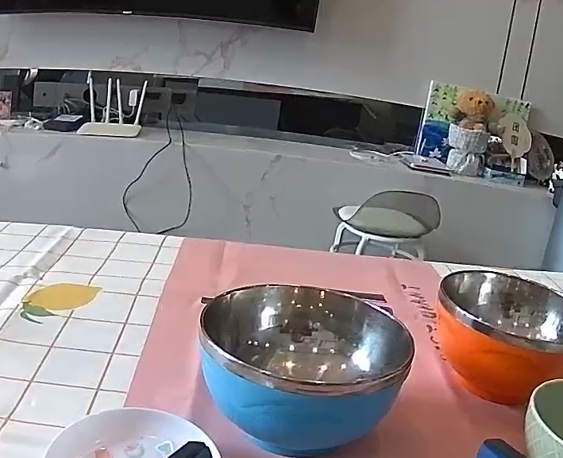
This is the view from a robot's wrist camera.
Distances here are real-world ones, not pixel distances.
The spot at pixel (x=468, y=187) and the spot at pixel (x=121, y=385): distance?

165.0 centimetres

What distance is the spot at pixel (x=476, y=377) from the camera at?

40.4 centimetres

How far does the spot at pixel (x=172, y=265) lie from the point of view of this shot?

60.2 centimetres

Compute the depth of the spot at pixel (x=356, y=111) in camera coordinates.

204.5 centimetres

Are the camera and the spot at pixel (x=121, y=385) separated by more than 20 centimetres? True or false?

true

